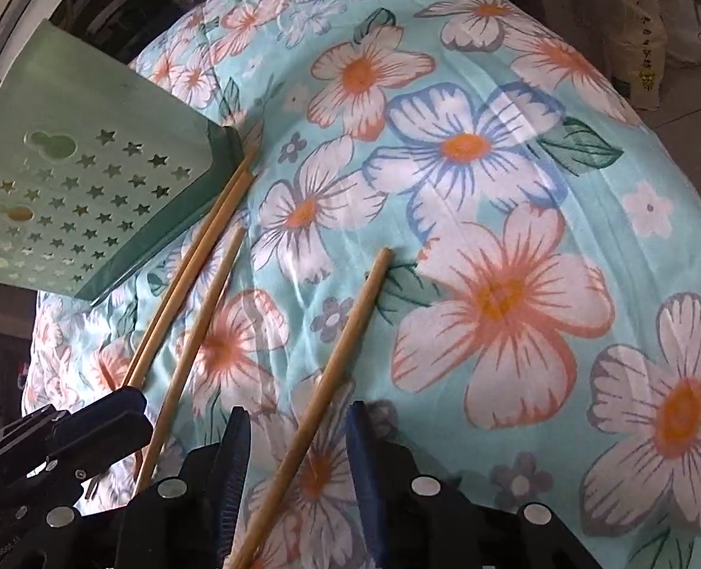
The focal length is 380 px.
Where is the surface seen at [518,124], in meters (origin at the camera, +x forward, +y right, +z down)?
(0.114, 0.059, -0.056)

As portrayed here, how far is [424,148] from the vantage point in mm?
134

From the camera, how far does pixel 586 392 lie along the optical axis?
8.9cm

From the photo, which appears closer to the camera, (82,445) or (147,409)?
(82,445)

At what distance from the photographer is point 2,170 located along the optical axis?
121 millimetres

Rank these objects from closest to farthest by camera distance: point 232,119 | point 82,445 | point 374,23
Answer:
point 82,445, point 374,23, point 232,119

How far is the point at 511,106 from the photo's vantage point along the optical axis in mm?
117

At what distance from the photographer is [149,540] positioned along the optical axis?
0.05 m

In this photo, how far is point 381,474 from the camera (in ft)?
0.27

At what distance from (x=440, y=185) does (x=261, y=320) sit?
9.0 cm

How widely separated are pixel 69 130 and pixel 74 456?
14.5cm

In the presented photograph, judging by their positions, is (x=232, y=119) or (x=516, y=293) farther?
(x=232, y=119)

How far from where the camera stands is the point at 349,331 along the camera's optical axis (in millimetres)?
130

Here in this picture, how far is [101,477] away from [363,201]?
227mm

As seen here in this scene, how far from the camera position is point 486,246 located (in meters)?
0.12

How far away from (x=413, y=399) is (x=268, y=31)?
240 mm

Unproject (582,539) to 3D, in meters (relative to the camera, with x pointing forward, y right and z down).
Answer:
(0.073, 0.068, 0.066)

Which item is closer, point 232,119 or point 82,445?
point 82,445

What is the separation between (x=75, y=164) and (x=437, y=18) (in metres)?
0.19

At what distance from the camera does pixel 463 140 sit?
4.93 inches

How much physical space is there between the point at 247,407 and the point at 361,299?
0.07m

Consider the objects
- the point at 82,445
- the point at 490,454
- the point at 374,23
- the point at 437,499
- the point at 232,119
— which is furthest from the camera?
the point at 232,119

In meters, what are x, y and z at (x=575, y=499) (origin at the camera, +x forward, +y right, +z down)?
(0.079, 0.065, 0.055)
